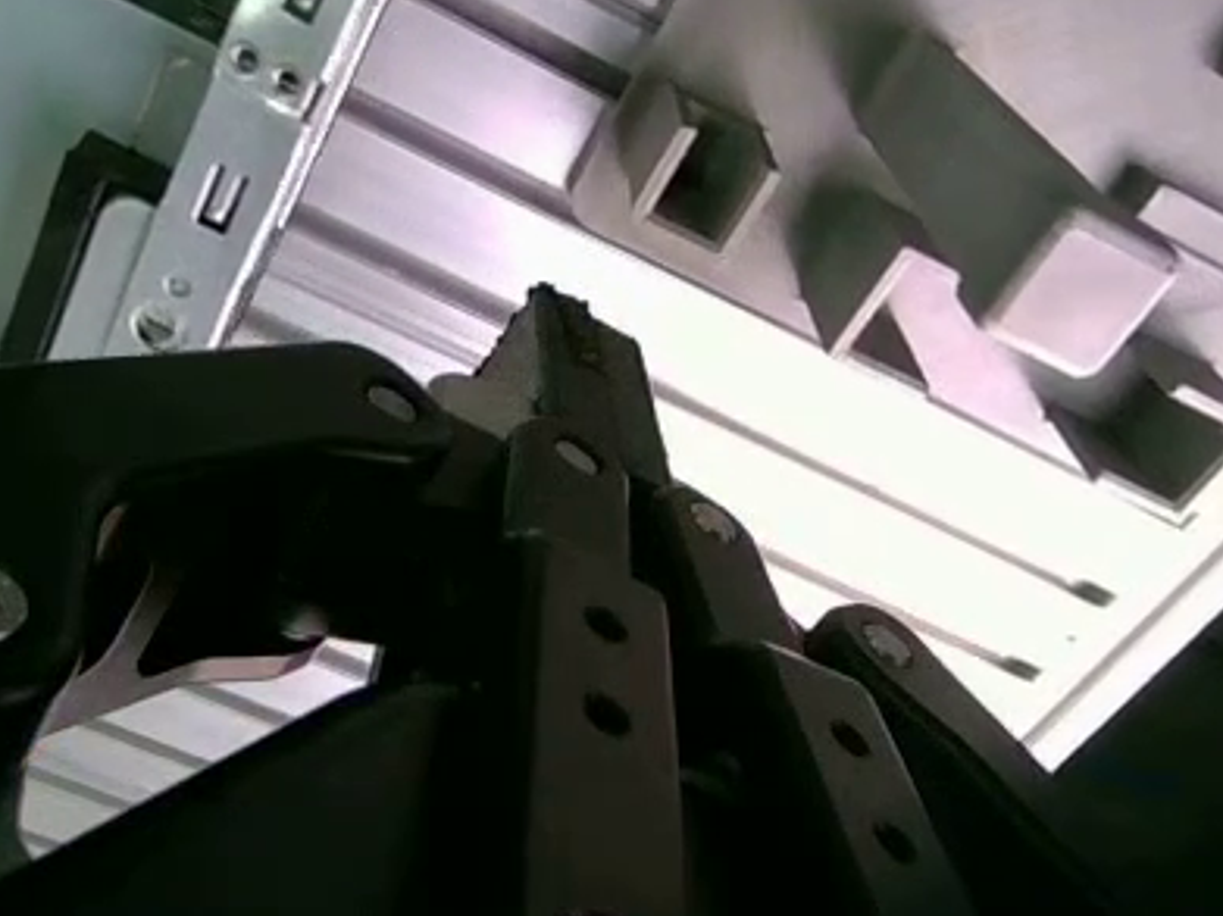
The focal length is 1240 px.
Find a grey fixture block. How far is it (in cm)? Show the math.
Position in the image: (1058, 276)
Endpoints: (952, 265), (1054, 151)
Size in pixels = √((1054 − 952)² + (265 − 151)²) = 153 px
Physical size ≈ 2.9 cm
Distance = focal length × physical size / size in pixels = 1240 × 2.9 / 153 = 23.5 cm
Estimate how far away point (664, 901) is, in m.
0.073
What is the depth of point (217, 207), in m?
0.200
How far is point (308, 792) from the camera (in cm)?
7.8
